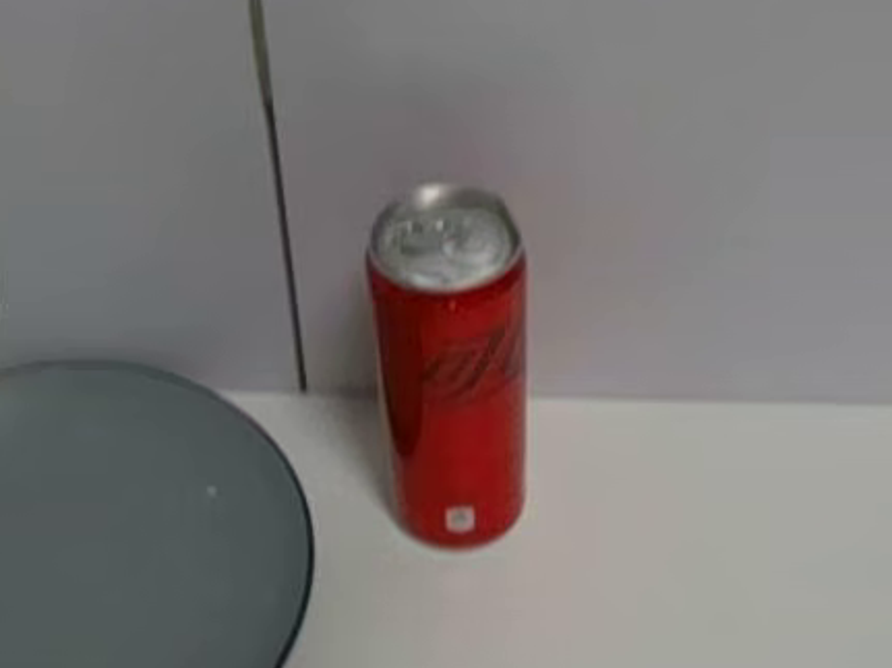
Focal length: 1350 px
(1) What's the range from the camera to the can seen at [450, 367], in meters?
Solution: 0.482
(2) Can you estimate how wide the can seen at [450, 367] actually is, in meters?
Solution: 0.055
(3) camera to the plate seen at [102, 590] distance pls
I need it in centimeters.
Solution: 55.1
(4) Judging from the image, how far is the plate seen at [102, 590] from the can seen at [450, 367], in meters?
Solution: 0.180
